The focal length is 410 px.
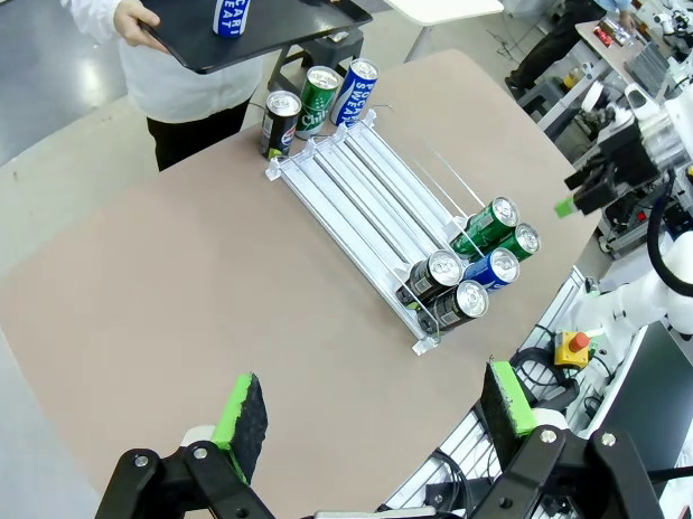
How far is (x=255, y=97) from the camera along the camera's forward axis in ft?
6.037

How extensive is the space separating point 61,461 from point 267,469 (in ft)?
3.599

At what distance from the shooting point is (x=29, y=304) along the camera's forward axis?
449 millimetres

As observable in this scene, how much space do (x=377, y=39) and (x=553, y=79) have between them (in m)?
1.136

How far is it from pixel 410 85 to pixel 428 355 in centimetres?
58.2

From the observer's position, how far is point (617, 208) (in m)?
2.195

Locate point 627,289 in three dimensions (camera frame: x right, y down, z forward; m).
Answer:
(0.651, 0.066, 0.780)

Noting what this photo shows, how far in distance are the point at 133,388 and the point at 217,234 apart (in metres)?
0.253

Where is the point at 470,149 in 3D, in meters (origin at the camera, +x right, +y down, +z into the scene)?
(0.265, -0.236, 0.818)

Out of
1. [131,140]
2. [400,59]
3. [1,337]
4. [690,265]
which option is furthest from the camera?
[400,59]

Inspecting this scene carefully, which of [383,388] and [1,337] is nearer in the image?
[383,388]

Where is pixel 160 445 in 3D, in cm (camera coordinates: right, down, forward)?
(-23.9, 24.0, 44.6)

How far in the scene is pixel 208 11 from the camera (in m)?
0.573

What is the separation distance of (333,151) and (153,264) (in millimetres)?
355

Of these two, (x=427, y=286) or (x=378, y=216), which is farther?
(x=378, y=216)

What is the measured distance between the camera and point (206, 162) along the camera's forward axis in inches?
24.25

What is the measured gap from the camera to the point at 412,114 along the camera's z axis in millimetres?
802

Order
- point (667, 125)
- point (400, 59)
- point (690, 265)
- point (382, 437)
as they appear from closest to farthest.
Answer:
point (667, 125) → point (382, 437) → point (690, 265) → point (400, 59)

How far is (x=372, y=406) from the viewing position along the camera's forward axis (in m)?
0.553

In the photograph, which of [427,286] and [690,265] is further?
[690,265]

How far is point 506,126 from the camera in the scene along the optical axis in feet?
2.948

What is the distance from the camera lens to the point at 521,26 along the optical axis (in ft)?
10.296

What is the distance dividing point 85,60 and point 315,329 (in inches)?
80.78
